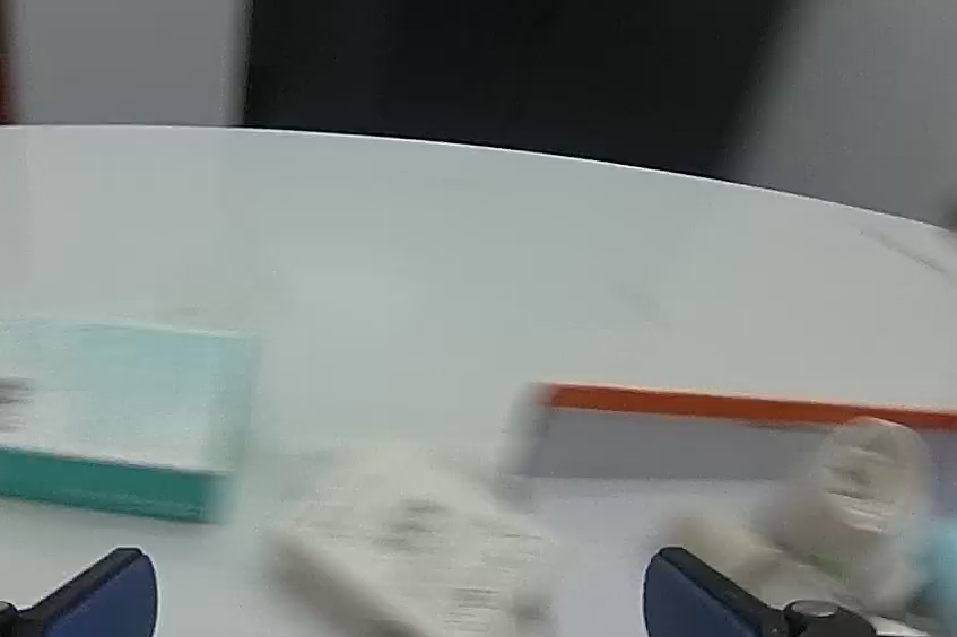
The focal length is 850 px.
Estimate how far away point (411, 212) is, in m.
0.46
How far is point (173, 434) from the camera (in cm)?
27.9
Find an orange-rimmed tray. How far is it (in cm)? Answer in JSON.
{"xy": [747, 433], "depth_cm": 32.7}
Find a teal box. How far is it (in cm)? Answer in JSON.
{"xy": [97, 420], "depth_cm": 27.8}
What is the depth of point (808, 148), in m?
1.26
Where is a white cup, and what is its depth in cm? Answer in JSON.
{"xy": [866, 488], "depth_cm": 29.7}
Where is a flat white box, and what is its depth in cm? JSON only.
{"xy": [415, 551], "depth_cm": 26.9}
